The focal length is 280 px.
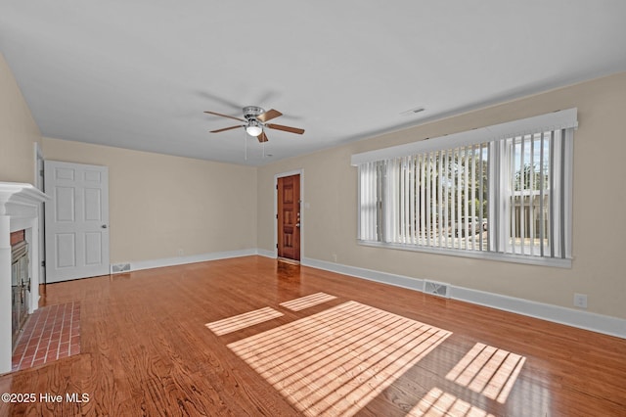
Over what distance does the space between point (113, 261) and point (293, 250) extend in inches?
146

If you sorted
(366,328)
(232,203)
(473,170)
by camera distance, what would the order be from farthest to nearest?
(232,203), (473,170), (366,328)

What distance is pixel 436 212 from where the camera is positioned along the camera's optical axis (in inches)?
157

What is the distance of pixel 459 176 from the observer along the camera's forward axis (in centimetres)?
373

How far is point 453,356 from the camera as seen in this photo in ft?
7.64

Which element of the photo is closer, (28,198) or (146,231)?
(28,198)

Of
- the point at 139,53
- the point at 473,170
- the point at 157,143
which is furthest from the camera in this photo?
the point at 157,143

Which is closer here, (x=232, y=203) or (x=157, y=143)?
(x=157, y=143)

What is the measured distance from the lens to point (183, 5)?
1766mm

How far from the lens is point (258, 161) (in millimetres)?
6969

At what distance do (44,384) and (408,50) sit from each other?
12.3ft

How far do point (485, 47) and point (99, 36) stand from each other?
9.87ft

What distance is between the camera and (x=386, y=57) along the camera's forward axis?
238 cm

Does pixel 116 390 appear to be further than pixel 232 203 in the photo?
No

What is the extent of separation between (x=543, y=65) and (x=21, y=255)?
5.37 m

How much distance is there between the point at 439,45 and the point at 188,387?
3183mm

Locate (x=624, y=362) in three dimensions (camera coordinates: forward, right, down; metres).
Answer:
(2.21, 2.50, 1.24)

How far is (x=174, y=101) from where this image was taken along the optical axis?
10.7 ft

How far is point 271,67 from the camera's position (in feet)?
8.27

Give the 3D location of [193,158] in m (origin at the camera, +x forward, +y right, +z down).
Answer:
(6.57, -2.86, -1.20)

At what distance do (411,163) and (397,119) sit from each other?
0.72m

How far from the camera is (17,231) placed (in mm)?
2844

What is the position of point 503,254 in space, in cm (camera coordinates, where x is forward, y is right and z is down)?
(338, 234, 56)
